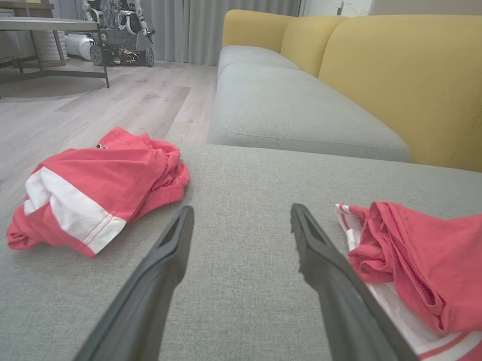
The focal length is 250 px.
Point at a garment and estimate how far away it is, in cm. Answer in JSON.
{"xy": [98, 186], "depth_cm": 22.7}
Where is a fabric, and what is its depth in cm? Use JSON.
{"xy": [279, 111], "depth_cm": 69.8}
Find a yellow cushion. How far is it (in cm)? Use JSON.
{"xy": [308, 30], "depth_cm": 173.9}
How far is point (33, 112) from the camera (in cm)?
143.3
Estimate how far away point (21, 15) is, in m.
1.979
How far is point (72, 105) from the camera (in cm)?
159.2
